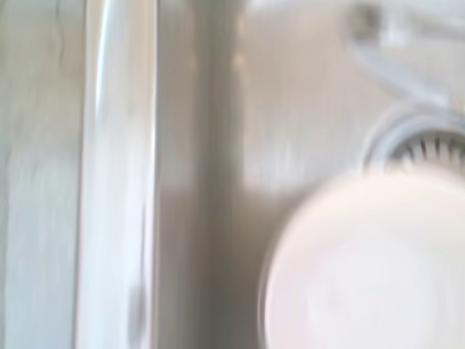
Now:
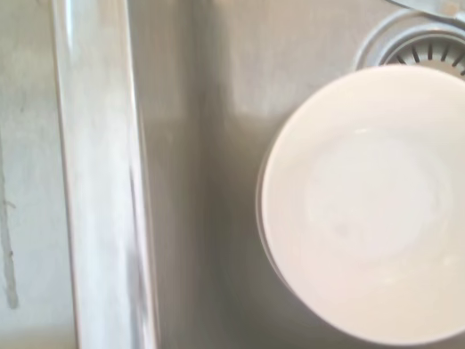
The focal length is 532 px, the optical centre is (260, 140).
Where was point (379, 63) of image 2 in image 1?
[387, 149]
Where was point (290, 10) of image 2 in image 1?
[304, 92]
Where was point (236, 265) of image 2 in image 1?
[232, 345]
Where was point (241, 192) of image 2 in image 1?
[243, 269]
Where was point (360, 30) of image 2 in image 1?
[370, 117]
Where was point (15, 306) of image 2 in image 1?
out of view
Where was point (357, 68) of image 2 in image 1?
[366, 155]
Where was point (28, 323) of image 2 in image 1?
out of view
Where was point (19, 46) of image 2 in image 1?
[37, 109]
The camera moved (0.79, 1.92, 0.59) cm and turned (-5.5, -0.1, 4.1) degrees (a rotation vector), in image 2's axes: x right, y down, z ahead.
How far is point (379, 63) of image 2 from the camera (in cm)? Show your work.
Match in image 1: (387, 149)
Lens distortion: small
Corrected for the turn = (387, 149) rotated by (5.5, 0.1, -4.1) degrees = (387, 89)
Parallax in y = 89 - 63 = 26 px
Pixels from centre = 89 - 140 = -51 px
Depth = (focal length × move down - pixels from centre × move ahead) / parallax = (532 × 1.92 - (-51) × 0.59) / 26 = (1021.44 - (-30.09)) / 26 = 1051.53 / 26 = 40.4 cm
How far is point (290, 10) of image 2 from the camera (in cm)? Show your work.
Match in image 1: (304, 92)
Lens distortion: small
Corrected for the turn = (304, 92) rotated by (5.5, 0.1, -4.1) degrees = (300, 37)
Parallax in y = 37 - 10 = 27 px
Pixels from centre = 37 - 140 = -103 px
Depth = (focal length × move down - pixels from centre × move ahead) / parallax = (532 × 1.92 - (-103) × 0.59) / 27 = (1021.44 - (-60.77)) / 27 = 1082.21 / 27 = 40.1 cm
